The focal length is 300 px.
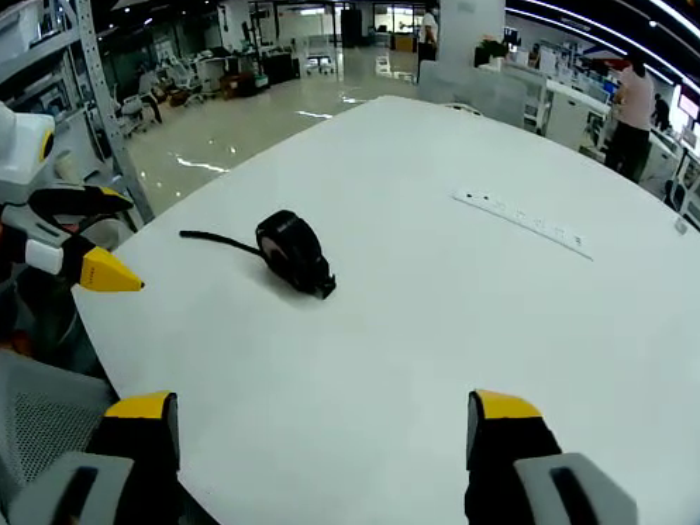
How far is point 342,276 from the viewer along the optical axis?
37.8 centimetres

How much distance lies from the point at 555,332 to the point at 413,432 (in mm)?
222

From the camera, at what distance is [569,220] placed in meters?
0.469

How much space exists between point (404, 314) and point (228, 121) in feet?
12.059

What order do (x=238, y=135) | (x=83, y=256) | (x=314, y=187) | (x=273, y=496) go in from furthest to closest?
(x=238, y=135), (x=314, y=187), (x=273, y=496), (x=83, y=256)

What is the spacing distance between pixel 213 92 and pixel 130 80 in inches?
65.80

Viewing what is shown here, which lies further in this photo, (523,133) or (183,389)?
(523,133)

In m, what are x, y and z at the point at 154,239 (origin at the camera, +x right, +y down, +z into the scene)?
(-0.339, -0.038, 0.438)

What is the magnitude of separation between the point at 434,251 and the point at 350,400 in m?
0.237

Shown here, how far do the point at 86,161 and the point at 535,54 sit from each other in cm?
629.7

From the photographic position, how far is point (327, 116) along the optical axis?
312.1cm

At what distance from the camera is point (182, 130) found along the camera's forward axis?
3135 mm

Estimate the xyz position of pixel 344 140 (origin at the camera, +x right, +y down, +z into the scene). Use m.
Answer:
(-0.010, -0.300, 0.689)

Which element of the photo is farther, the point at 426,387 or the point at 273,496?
the point at 426,387

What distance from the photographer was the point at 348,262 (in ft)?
1.297

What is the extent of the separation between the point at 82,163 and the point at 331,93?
3.823 metres

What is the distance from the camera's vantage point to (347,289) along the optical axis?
1.194 ft

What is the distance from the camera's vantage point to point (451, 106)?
981 mm

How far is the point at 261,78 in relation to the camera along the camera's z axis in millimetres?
3947

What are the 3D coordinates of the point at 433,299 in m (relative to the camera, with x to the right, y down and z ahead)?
(0.101, 0.044, 0.352)

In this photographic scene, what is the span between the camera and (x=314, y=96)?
3736 mm

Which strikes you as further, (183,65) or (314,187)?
(183,65)

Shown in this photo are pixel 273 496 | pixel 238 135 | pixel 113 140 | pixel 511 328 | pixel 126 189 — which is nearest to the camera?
pixel 273 496
